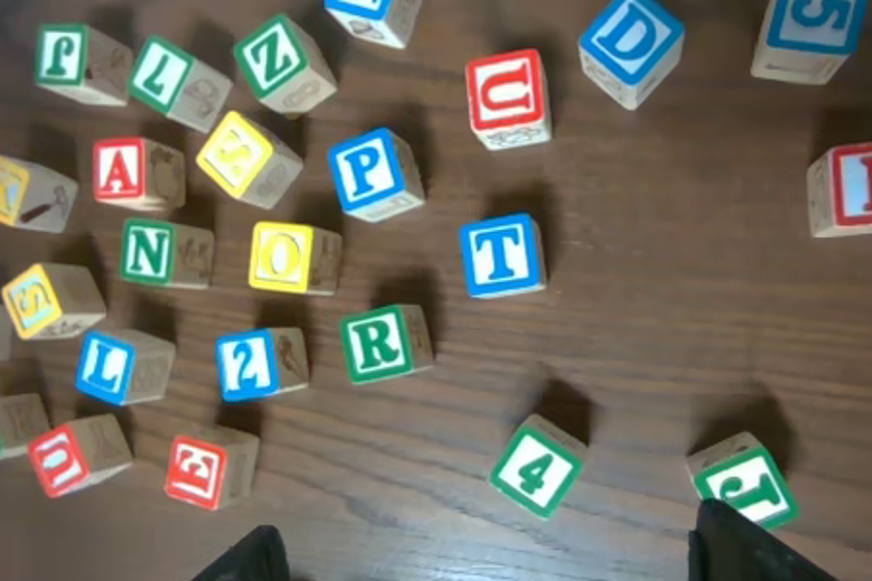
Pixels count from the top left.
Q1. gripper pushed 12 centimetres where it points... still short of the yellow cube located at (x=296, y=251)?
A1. yes

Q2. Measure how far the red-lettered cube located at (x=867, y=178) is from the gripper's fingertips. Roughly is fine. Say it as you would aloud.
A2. twenty-one centimetres

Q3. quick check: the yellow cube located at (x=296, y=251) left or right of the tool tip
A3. left

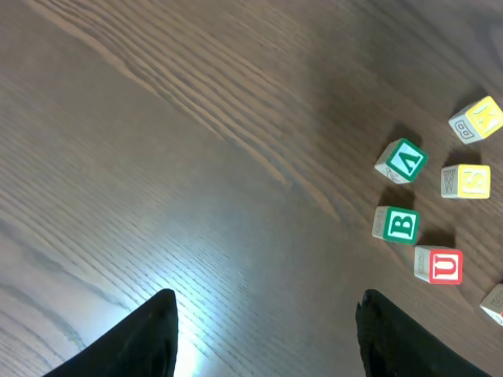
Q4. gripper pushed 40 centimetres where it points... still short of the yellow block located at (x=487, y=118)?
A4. no

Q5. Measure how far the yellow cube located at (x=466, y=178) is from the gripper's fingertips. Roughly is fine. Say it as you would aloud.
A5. twenty-eight centimetres

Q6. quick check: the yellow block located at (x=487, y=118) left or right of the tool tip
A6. right

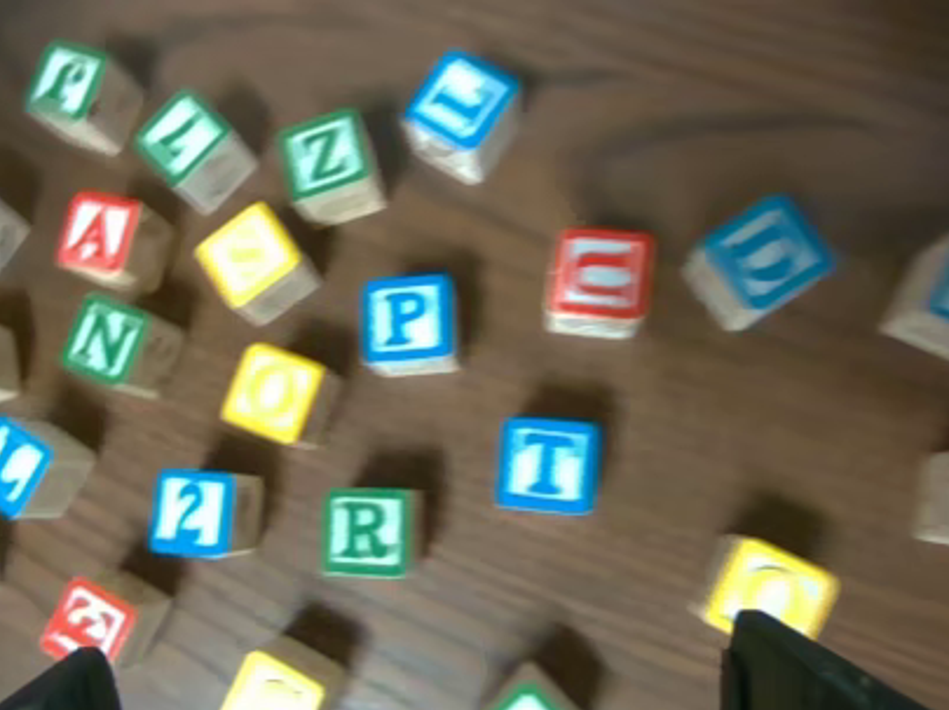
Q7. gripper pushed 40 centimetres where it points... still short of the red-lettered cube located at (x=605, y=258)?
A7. no

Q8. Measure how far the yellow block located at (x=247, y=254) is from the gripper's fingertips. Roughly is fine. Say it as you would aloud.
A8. twenty-two centimetres

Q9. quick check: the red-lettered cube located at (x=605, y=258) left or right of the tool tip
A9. right

